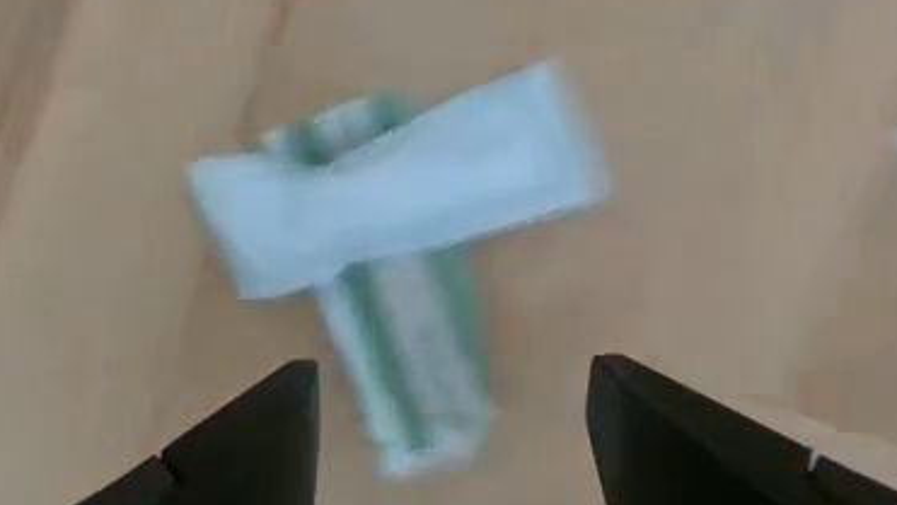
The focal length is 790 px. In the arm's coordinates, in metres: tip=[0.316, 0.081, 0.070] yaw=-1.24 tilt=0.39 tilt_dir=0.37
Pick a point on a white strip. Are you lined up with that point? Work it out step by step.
White strip: at (397, 177)
Going straight down, the gripper lands at: (426, 344)
Error right in the image ≈ -0.007 m
Error up in the image ≈ 0.037 m
Image right, in the arm's axes = (cos(yaw), sin(yaw)) = (cos(-1.24), sin(-1.24)) = (0.325, -0.946)
Image up, in the arm's axes = (-sin(yaw), cos(yaw)) = (0.946, 0.325)
Move = error right × image right + error up × image up = -0.007 × (0.325, -0.946) + 0.037 × (0.946, 0.325) = (0.033, 0.019) m
Target = tip + move = (0.316, 0.081) + (0.033, 0.019) = (0.349, 0.100) m
Length of the move = √(0.033² + 0.019²) = 0.038 m
Lined up (within 0.02 m)? 0.038 ≥ 0.02, so no
